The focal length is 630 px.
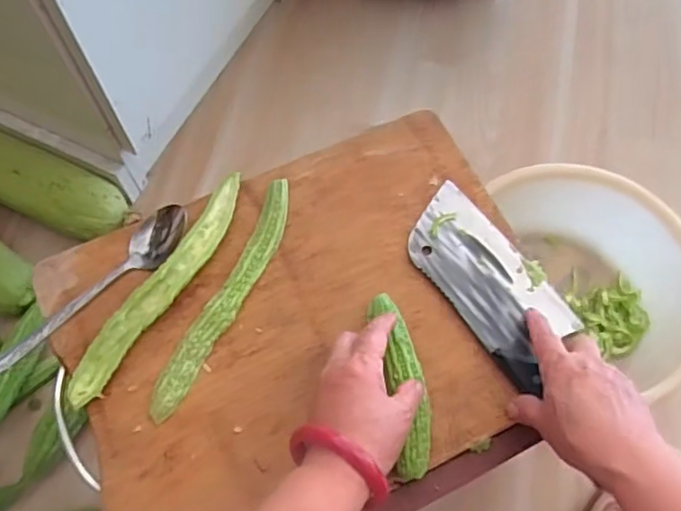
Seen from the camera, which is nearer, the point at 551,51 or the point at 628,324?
the point at 628,324

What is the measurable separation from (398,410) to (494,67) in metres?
0.664

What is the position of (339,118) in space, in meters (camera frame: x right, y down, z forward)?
(-0.001, -0.194, 0.884)

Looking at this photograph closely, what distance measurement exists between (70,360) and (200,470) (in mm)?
139

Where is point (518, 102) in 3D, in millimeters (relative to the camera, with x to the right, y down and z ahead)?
(257, -221, 896)

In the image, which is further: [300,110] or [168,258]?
[300,110]

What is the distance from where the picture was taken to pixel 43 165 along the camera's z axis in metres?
0.756

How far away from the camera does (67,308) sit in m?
0.524

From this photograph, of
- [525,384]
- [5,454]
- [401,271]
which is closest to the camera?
[525,384]

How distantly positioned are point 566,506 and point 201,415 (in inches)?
16.56

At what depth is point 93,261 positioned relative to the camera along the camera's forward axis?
1.788ft

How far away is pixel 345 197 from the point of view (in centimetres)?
57.1

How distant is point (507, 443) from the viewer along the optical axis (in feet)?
1.600

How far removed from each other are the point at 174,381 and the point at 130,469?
0.232ft

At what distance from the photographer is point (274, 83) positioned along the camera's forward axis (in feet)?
2.944

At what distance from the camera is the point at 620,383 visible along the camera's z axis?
0.420 meters

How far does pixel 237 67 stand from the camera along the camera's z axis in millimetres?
905

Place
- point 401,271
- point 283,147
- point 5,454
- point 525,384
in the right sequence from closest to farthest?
point 525,384
point 401,271
point 5,454
point 283,147

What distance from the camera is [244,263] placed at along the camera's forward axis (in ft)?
1.741

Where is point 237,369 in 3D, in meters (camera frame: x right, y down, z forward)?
(-0.083, 0.092, 0.509)

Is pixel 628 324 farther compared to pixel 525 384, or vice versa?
pixel 628 324

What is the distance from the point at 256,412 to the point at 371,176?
23.3 centimetres

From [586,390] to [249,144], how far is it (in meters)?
0.592
